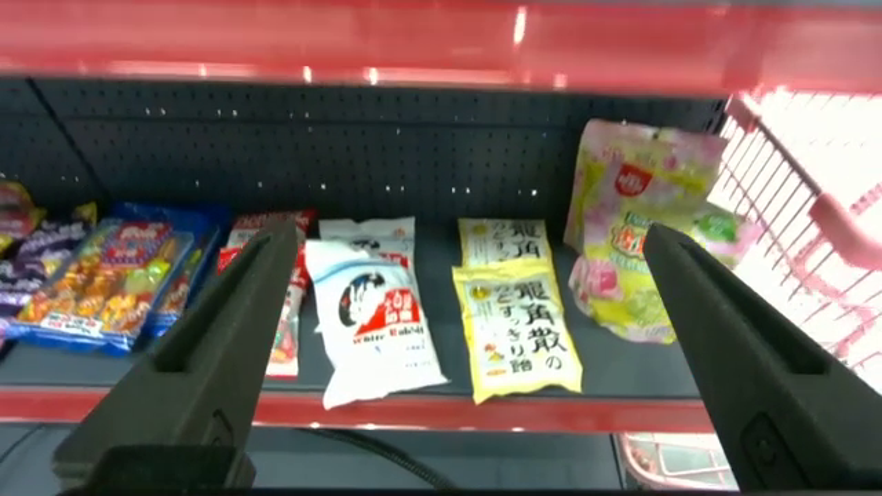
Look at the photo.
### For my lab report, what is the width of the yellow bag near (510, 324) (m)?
From the image, the width of the yellow bag near (510, 324) is estimated at 0.11 m.

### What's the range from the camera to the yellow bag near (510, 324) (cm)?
The yellow bag near (510, 324) appears at a camera distance of 52 cm.

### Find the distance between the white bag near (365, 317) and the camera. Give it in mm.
Measured from the camera, the white bag near (365, 317) is 500 mm away.

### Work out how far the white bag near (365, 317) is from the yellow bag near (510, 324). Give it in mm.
Going straight from the white bag near (365, 317) to the yellow bag near (510, 324) covers 162 mm.

